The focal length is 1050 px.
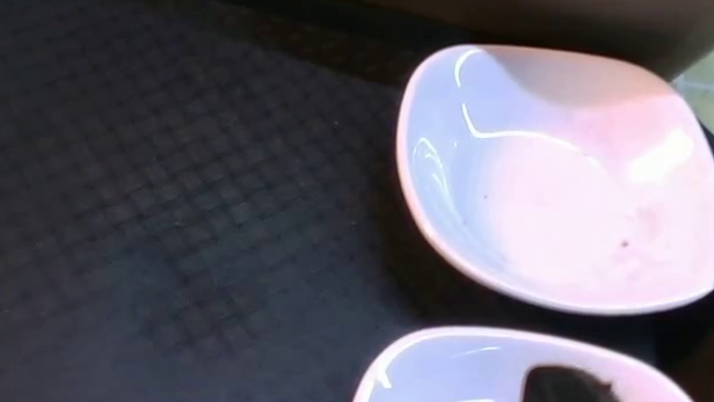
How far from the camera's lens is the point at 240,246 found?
394 millimetres

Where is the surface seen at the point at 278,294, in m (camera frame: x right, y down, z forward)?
(-0.029, 0.034, 0.385)

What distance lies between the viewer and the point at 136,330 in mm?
366

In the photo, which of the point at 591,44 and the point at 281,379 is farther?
the point at 591,44

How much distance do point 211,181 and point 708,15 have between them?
20.8 cm

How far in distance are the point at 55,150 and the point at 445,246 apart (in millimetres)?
155

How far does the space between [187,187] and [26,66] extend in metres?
0.09

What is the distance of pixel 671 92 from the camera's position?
432 mm

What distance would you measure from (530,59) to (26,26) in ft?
0.70

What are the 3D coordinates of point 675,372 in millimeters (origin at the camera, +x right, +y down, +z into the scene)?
(114, 62, 393)

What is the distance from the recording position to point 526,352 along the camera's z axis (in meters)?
0.36

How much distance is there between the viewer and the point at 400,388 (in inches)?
13.74

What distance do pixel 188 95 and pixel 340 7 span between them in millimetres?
80

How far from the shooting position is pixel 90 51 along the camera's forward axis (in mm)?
431

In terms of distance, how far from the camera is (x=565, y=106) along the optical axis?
0.45 metres

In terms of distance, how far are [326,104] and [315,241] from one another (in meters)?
0.07

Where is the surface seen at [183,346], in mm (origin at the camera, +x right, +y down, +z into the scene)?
(-61, 51, 366)

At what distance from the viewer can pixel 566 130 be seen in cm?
44.5

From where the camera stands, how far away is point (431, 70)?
0.43 m
